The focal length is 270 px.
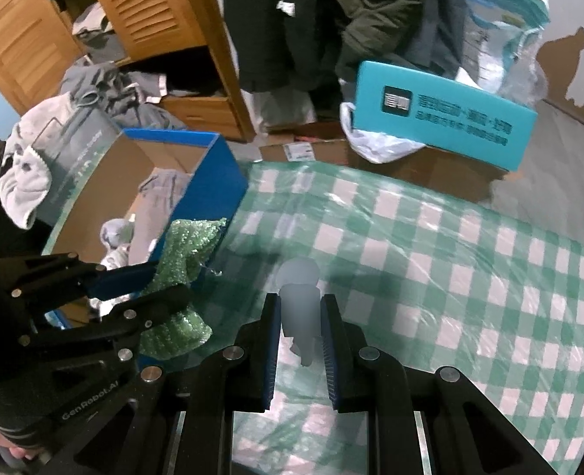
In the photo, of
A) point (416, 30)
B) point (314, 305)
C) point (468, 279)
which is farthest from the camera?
point (416, 30)

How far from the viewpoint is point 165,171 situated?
13.66 inches

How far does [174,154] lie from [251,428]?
389 mm

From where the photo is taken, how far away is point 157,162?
43.2cm

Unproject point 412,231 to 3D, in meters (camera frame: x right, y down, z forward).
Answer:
(0.152, -0.007, 0.313)

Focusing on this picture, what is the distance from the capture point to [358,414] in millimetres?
237

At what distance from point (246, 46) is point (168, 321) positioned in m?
0.537

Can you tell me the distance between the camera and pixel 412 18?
28.2cm

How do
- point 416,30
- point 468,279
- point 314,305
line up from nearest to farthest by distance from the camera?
point 314,305 < point 468,279 < point 416,30

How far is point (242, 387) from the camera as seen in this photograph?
0.067 metres

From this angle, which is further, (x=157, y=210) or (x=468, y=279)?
(x=157, y=210)

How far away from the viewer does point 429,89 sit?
35.1 cm

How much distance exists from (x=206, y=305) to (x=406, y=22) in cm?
51.4

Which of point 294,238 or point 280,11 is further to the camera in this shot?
point 280,11

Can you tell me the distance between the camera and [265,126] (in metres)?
0.770

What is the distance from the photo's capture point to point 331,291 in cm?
30.2

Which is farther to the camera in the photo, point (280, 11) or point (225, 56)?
point (225, 56)

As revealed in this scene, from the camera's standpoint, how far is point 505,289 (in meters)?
0.260

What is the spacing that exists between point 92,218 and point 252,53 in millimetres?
441

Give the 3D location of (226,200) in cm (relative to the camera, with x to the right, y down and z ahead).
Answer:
(-8.7, -4.9, 34.5)

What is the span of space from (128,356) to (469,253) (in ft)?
1.171

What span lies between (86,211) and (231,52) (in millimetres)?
520

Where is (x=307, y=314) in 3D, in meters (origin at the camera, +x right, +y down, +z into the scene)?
(0.007, 0.035, 0.119)
